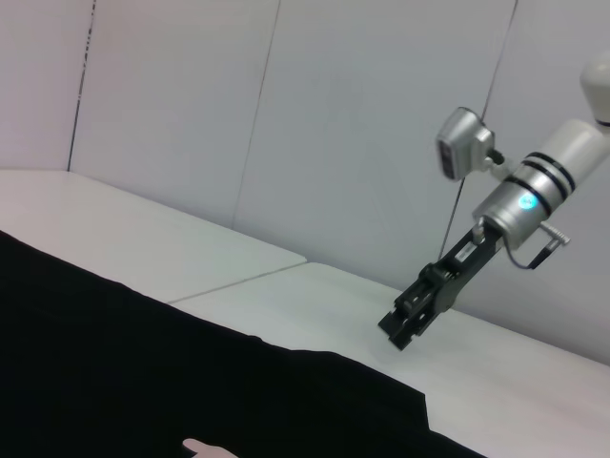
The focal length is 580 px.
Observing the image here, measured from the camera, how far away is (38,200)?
0.88m

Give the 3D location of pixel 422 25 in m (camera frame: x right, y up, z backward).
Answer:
(0.179, 0.298, -0.844)

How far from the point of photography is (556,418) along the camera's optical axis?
1.868ft

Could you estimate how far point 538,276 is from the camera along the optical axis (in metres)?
0.83

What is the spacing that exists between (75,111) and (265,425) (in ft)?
2.77

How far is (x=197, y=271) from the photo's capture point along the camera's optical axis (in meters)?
0.74

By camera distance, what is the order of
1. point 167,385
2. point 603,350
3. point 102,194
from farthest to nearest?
point 102,194
point 603,350
point 167,385

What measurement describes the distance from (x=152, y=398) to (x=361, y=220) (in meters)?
0.55

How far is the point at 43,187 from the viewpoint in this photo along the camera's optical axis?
96.1cm

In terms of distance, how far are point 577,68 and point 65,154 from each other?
86.8cm

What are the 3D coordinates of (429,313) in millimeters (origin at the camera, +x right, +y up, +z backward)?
(128, -80, -570)

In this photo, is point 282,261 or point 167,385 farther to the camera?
point 282,261

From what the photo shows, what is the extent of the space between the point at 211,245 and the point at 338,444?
0.49 metres

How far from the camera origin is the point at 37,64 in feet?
3.29

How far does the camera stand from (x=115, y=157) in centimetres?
107.8

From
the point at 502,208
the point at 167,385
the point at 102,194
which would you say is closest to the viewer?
the point at 167,385

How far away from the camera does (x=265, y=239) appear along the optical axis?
0.99 m

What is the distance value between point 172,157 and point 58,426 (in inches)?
28.14

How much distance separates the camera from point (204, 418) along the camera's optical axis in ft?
1.37

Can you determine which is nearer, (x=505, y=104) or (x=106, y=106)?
(x=505, y=104)

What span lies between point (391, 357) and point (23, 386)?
36.2 centimetres

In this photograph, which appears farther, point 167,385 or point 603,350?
point 603,350

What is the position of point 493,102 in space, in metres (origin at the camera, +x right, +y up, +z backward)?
(0.273, 0.182, -0.822)
